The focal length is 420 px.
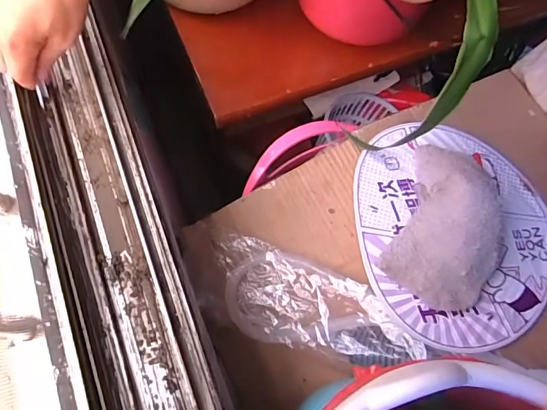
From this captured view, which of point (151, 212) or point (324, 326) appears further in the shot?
point (324, 326)

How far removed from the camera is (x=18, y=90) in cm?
39.8

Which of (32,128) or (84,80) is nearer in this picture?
(32,128)

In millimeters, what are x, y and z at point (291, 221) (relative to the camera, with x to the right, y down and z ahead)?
(23, 23, 562)

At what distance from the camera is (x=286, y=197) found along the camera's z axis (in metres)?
0.567

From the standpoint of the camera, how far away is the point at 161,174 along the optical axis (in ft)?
3.014

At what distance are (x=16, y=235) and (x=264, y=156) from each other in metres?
0.309

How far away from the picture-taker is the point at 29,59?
13.99 inches

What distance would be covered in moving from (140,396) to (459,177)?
1.241ft

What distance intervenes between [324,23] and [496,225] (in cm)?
36.7

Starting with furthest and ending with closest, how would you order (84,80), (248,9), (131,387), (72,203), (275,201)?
(248,9) > (275,201) > (84,80) > (72,203) > (131,387)

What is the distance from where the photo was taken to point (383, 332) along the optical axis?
46.6 cm

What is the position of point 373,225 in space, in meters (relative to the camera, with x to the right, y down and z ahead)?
(0.113, 0.023, 0.477)

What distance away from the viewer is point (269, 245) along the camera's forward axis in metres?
0.536

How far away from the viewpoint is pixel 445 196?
17.70 inches

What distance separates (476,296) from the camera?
45.0 cm

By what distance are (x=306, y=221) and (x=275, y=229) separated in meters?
0.043

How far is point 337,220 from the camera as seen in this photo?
1.790 ft

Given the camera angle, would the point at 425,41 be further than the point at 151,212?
Yes

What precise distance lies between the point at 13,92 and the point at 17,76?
0.90 inches

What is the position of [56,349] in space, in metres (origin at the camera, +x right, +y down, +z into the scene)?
(-0.164, 0.109, 0.309)

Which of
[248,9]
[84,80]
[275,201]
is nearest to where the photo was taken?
[84,80]

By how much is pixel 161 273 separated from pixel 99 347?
8.0 cm
